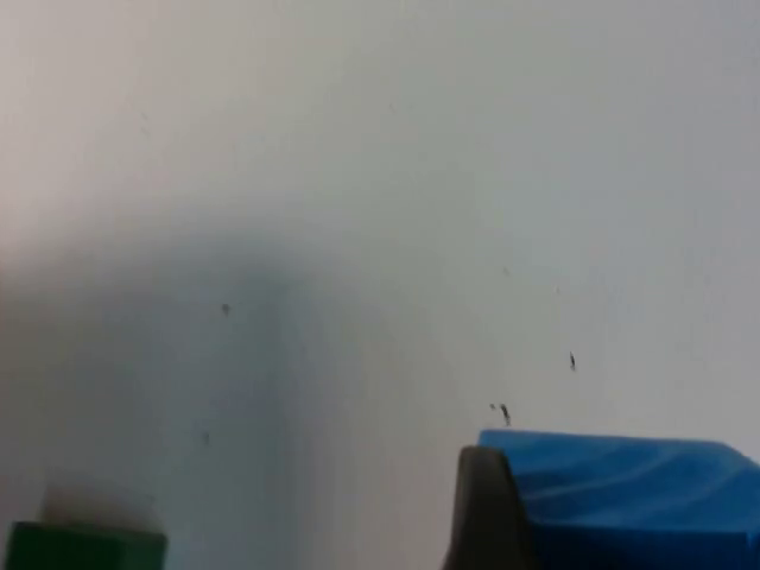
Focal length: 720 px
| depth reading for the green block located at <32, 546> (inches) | 11.2 |
